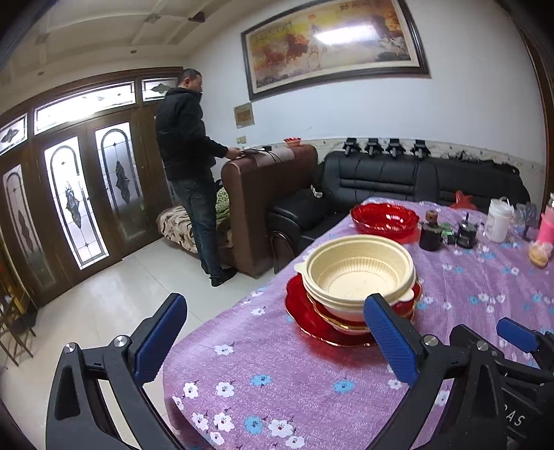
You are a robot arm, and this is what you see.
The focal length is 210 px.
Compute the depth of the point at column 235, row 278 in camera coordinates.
approximately 173.0 cm
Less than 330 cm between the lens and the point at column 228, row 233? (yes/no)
yes
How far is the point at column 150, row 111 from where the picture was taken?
approximately 231.0 cm
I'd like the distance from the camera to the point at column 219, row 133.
approximately 268.9 cm
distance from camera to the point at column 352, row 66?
approximately 134.3 cm
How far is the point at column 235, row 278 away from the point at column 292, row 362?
approximately 154.1 cm
